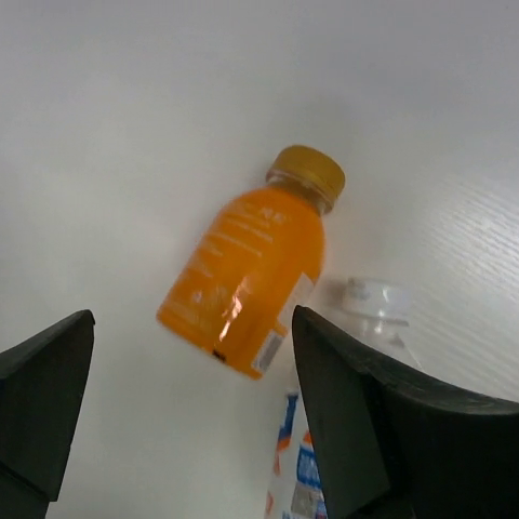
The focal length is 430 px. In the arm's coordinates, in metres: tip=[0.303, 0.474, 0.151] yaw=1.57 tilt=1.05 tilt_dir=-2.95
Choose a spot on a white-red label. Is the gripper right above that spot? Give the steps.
White-red label: pixel (303, 478)
Going straight down, the gripper lands at: (230, 319)
Gap right in the picture ≈ 0.028 m
Gap up in the picture ≈ -0.069 m
Picture right, in the arm's axes = (cos(yaw), sin(yaw)) = (cos(1.57), sin(1.57)) = (0.001, 1.000)
Picture up, in the arm's axes = (-sin(yaw), cos(yaw)) = (-1.000, 0.001)
Move = gap right × picture right + gap up × picture up = 0.028 × (0.001, 1.000) + (-0.069) × (-1.000, 0.001) = (0.069, 0.028) m
New position = tip + move = (0.303, 0.474) + (0.069, 0.028) = (0.372, 0.502) m
Distance to move = √(0.069² + 0.028²) = 0.074 m
Lined up (within 0.02 m)? 0.074 ≥ 0.02, so no
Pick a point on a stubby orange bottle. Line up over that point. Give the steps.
Stubby orange bottle: pixel (249, 270)
Going straight down, the gripper lands at: (230, 319)
Gap right in the picture ≈ 0.008 m
Gap up in the picture ≈ 0.022 m
Picture right, in the arm's axes = (cos(yaw), sin(yaw)) = (cos(1.57), sin(1.57)) = (0.001, 1.000)
Picture up, in the arm's axes = (-sin(yaw), cos(yaw)) = (-1.000, 0.001)
Move = gap right × picture right + gap up × picture up = 0.008 × (0.001, 1.000) + 0.022 × (-1.000, 0.001) = (-0.022, 0.008) m
New position = tip + move = (0.303, 0.474) + (-0.022, 0.008) = (0.281, 0.482) m
Distance to move = √((-0.022)² + 0.008²) = 0.023 m
Lined up already (within 0.02 m)? 0.023 ≥ 0.02, so no
